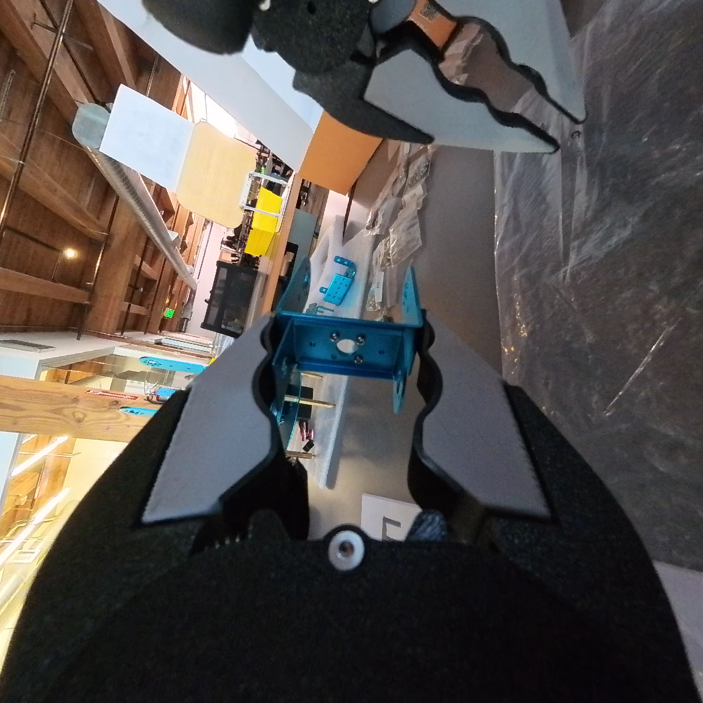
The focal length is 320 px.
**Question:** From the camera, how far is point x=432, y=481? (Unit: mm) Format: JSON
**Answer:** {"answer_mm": 71}

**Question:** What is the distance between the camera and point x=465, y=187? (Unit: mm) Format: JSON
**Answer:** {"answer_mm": 238}

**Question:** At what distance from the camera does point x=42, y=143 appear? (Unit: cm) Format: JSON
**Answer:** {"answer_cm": 390.2}

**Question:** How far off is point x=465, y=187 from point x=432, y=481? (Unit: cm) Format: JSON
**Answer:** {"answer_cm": 23.7}

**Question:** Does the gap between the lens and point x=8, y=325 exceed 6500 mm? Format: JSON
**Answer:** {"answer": false}

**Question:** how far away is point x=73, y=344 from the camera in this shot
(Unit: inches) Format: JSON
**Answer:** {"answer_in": 176.7}

